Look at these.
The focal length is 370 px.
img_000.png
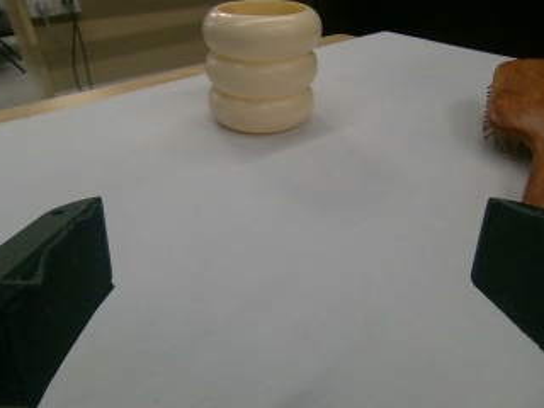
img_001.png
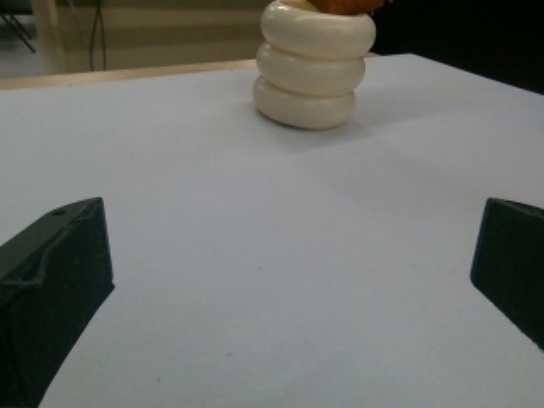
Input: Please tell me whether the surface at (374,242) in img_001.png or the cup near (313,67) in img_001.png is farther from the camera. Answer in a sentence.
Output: Measured from the camera, the farther of the surface at (374,242) in img_001.png and the cup near (313,67) in img_001.png is the cup near (313,67) in img_001.png.
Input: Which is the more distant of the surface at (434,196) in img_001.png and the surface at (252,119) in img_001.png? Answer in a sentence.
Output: Comparing the surface at (252,119) in img_001.png and the surface at (434,196) in img_001.png, the more distant object is the surface at (252,119) in img_001.png.
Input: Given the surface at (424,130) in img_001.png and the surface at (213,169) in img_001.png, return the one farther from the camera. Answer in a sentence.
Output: Comparing the surface at (424,130) in img_001.png with the surface at (213,169) in img_001.png, the object at greater depth is the surface at (424,130) in img_001.png.
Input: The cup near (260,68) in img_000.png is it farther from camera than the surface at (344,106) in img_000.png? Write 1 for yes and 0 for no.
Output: 0
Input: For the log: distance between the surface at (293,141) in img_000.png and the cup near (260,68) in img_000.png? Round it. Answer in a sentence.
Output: Between the surface at (293,141) in img_000.png and the cup near (260,68) in img_000.png, the distance is 0.07 metres.
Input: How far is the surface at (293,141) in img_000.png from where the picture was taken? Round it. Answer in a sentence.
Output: The depth of the surface at (293,141) in img_000.png is 0.34 metres.
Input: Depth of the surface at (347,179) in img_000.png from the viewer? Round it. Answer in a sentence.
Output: The camera depth at the surface at (347,179) in img_000.png is 0.29 metres.
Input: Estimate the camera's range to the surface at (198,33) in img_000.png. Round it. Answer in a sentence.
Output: The surface at (198,33) in img_000.png sits 1.56 metres from the camera.
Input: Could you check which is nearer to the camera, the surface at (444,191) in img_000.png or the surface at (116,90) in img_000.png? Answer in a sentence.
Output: The surface at (444,191) in img_000.png and the surface at (116,90) in img_000.png differ in depth, and the closer of them is the surface at (444,191) in img_000.png.
